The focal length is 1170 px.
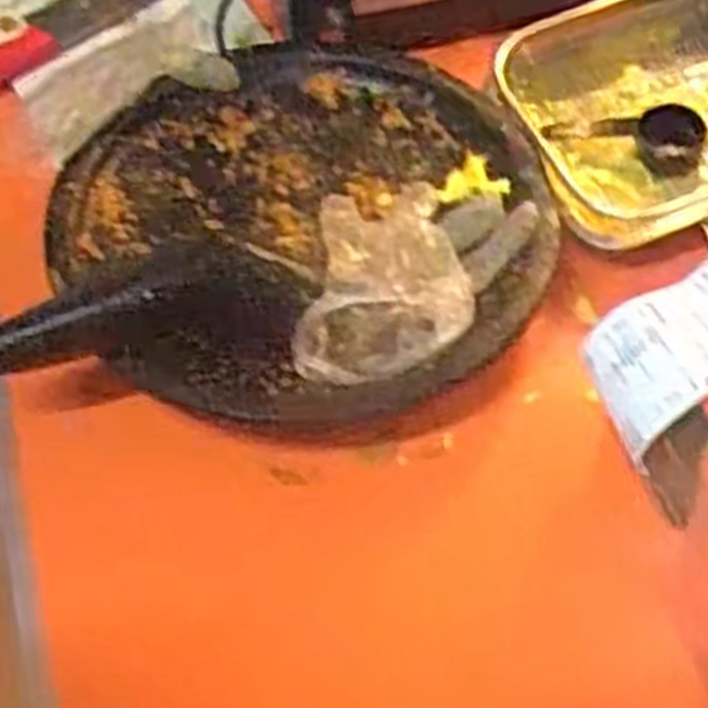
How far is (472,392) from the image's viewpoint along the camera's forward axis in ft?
2.573

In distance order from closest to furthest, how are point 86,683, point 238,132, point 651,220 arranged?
point 86,683
point 651,220
point 238,132

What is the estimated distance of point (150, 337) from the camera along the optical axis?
743 mm

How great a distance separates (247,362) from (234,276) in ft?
0.183

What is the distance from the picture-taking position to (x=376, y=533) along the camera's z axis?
760mm

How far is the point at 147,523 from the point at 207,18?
470 millimetres

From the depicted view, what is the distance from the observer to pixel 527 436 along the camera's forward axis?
78.2 cm

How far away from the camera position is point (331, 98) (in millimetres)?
917

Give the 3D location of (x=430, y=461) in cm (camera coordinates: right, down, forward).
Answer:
(5.1, 7.2, 77.4)

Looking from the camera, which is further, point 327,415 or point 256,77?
point 256,77

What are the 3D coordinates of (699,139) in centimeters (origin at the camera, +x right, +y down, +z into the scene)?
(27.3, -17.0, 90.8)

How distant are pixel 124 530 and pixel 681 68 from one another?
0.590 m

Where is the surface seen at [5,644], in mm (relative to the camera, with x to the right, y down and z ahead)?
(-214, 179, 735)

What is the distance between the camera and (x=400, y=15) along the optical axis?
970 millimetres

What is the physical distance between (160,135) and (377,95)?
0.168 meters

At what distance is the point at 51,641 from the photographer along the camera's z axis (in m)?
0.733

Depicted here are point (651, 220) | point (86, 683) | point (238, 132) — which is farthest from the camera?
point (238, 132)

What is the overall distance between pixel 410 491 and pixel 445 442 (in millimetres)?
40

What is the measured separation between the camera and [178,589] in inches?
29.20

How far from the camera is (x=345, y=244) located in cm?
79.3

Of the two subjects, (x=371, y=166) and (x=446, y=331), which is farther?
(x=371, y=166)

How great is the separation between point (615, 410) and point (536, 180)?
21.6 cm

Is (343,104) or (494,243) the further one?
(343,104)
